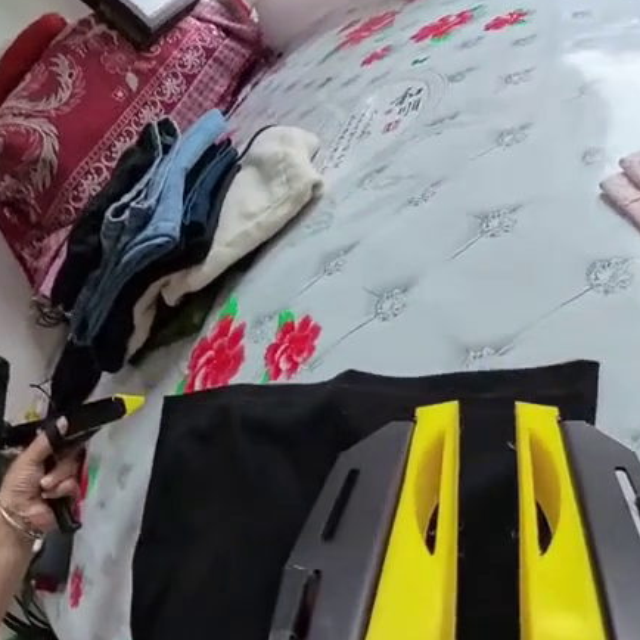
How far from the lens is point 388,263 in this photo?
17.87 inches

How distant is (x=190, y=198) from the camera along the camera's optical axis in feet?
2.181

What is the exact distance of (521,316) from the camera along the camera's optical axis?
1.003ft

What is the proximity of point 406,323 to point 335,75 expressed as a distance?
0.915 metres

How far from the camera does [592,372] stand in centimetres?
24.2

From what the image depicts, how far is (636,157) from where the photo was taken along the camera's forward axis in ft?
0.965

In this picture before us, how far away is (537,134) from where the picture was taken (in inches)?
16.42

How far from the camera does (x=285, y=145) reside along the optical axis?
2.380 ft

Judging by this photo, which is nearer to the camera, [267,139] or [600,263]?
[600,263]

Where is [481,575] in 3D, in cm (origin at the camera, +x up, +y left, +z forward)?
(-15.7, -9.3, 20.9)

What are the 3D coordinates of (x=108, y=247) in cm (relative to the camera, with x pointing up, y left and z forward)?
(12.3, 33.3, 63.6)

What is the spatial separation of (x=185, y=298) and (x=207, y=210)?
0.493 ft

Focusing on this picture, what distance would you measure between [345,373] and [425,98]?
0.499 m

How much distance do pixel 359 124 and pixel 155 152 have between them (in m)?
0.350

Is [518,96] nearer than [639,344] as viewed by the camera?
No

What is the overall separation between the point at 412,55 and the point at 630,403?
863 mm

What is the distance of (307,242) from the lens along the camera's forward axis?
60.2 centimetres

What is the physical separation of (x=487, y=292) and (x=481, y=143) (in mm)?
237

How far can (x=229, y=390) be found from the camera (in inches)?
20.69

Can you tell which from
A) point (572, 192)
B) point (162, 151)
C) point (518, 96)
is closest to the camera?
point (572, 192)

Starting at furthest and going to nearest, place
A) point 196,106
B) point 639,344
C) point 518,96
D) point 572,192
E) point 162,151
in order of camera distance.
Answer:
point 196,106 > point 162,151 > point 518,96 > point 572,192 > point 639,344

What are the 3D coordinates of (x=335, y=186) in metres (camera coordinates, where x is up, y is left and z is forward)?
(0.204, -0.016, 0.645)

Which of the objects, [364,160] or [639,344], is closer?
[639,344]
